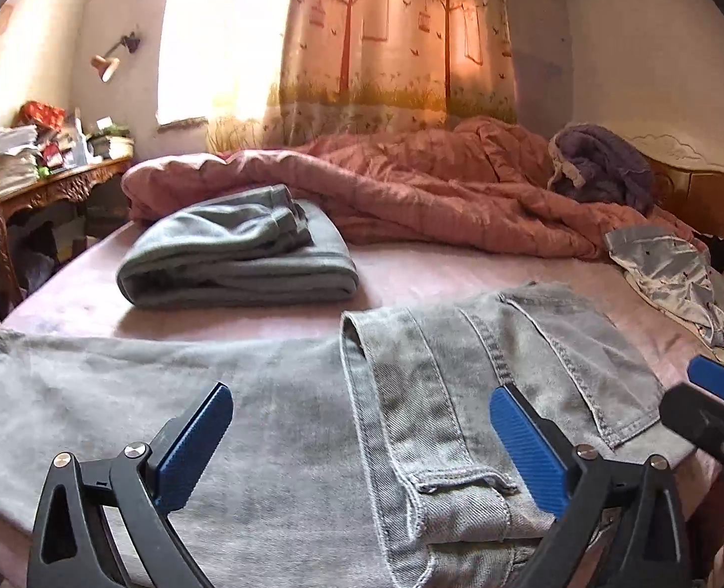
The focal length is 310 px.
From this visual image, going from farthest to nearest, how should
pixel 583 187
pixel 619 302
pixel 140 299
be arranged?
1. pixel 583 187
2. pixel 619 302
3. pixel 140 299

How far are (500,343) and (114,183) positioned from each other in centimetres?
160.0

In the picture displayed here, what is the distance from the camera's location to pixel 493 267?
0.476 m

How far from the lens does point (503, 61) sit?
1117 mm

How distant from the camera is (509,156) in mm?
822

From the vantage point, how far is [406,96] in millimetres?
1130

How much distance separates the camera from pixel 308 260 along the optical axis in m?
0.342

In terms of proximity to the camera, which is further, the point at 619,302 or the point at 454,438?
the point at 619,302

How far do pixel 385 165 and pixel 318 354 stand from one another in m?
0.551

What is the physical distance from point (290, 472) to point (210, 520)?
2.20 inches

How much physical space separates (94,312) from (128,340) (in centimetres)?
15.1

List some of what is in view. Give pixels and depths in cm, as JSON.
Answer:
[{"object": "bed", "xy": [460, 273], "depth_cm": 44.4}, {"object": "rumpled pink quilt", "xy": [435, 188], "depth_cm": 57.9}, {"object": "folded grey garment", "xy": [241, 258], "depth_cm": 33.4}]

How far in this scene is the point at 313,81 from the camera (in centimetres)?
110.1

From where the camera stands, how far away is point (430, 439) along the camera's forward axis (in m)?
0.154

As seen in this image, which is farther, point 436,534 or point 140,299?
point 140,299

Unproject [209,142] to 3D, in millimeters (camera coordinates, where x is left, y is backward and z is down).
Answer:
(672, -1110, -672)

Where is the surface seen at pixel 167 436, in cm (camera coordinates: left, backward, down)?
(5.6, -6.9, 4.1)

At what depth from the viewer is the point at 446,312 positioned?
226 mm
